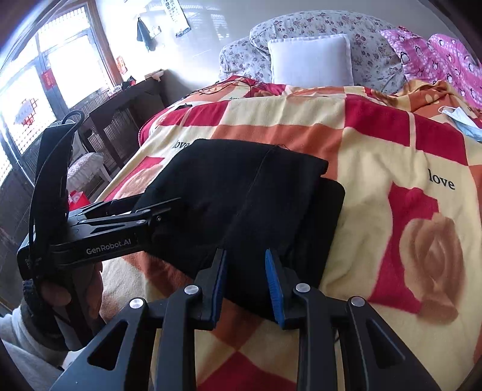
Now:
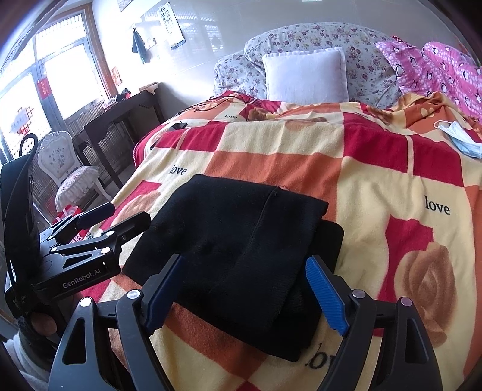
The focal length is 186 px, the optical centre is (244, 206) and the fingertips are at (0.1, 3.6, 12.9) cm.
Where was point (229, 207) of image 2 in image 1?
[226, 164]
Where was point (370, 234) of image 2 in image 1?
[374, 197]
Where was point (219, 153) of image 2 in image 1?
[221, 127]
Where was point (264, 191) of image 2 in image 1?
[261, 147]
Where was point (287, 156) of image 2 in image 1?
[288, 127]
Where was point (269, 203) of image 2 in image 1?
[266, 160]
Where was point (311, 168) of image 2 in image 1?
[312, 138]
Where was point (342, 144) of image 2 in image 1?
[343, 116]
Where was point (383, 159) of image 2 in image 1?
[385, 133]
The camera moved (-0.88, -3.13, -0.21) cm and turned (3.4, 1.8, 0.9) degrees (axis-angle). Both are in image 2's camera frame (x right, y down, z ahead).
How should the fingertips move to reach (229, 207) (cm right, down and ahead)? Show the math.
Match in image 1: (226, 164)
Lens distortion: small
With the camera's turn undone = (226, 164) rotated by (-3.4, -1.8, -0.9) degrees = (220, 176)
Disparity in y = 176 - 207 = -31 px
Pixels from centre = 176 - 206 = -30 px
Depth = (focal length · move down - pixels from centre · move ahead) / disparity = (186 · (-3.13) - (-30) · (-0.21)) / (-31) = (-582.18 - 6.3) / (-31) = -588.48 / (-31) = 19.0 cm
Right of the camera = (x - centre x) · depth / focal length = (229 - 244) · 19.0 / 186 = -1.5 cm
Down from the camera = (y - centre y) · depth / focal length = (207 - 206) · 19.0 / 186 = 0.1 cm
Offset = (right, down, depth) - fingertips = (-1.5, 0.1, 19.0) - (0.1, 3.6, 12.9) = (-1.6, -3.5, 6.1) cm
Between the fingers? no
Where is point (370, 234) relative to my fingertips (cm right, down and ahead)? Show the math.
Match in image 1: (374, 197)
Lens distortion: too large to triangulate
Depth ≈ 16.4 cm
Right of the camera ≈ 13.6 cm
Down from the camera ≈ 2.9 cm
Offset = (right, down, depth) - fingertips = (13.6, 2.9, 16.4) - (0.1, 3.6, 12.9) = (13.5, -0.7, 3.5) cm
Between the fingers? no
